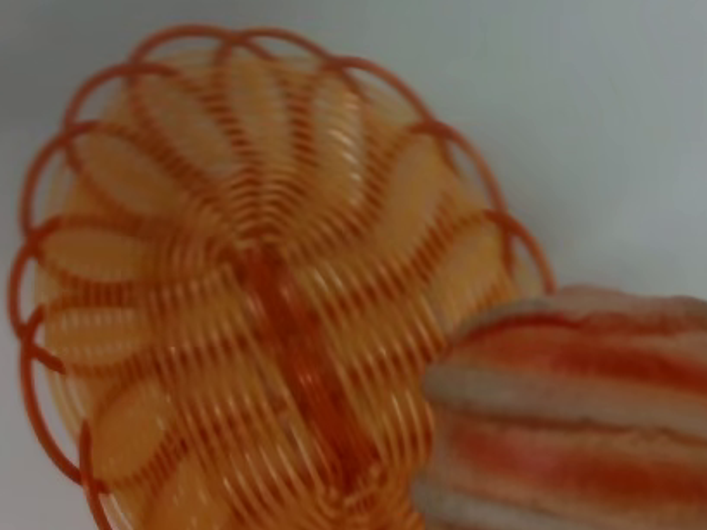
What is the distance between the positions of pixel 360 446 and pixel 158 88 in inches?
4.79

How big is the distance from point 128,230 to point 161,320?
2.8 cm

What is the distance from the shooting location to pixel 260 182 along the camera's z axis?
0.321 m

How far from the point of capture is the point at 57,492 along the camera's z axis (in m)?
0.309

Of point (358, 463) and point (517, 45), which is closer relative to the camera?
point (358, 463)

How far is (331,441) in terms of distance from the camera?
0.301m

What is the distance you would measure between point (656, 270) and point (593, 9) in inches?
3.60

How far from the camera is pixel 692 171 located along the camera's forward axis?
335 mm

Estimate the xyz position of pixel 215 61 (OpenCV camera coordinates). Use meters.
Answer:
(-0.042, -0.061, 0.312)

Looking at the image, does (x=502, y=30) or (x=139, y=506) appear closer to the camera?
(x=139, y=506)

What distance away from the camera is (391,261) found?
1.023 feet

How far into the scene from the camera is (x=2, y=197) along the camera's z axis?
0.333 metres

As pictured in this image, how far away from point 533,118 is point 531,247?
0.048m

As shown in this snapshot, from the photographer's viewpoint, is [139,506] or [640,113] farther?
[640,113]

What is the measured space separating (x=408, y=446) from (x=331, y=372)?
0.100 ft

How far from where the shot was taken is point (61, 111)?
1.115 ft

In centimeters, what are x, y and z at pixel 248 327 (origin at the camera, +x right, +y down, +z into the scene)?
(-3.1, 1.8, 30.8)

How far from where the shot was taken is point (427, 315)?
12.13 inches

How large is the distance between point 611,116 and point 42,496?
0.211 meters

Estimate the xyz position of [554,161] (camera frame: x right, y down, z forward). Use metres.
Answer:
(0.065, -0.033, 0.336)

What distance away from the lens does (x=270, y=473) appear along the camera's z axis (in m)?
0.299
